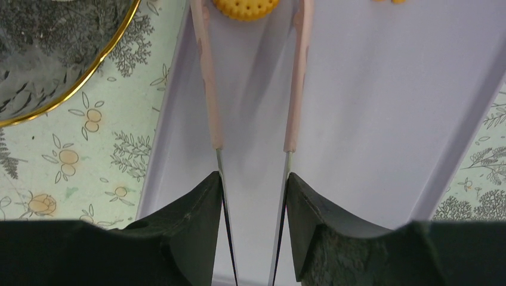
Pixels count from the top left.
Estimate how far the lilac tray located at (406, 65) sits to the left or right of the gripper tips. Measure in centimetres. 10.9cm right
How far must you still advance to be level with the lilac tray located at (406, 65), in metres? 0.081m
